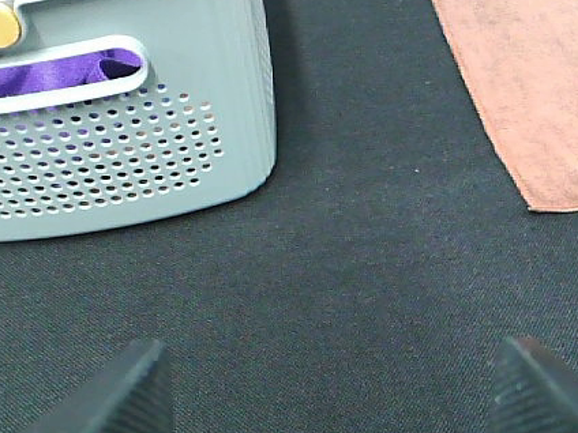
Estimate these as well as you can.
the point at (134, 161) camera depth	42.6 centimetres
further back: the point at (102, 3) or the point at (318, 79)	the point at (318, 79)
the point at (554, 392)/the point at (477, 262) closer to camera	the point at (554, 392)
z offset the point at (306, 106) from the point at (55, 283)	8.2 centimetres
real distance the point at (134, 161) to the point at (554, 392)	36.3 centimetres
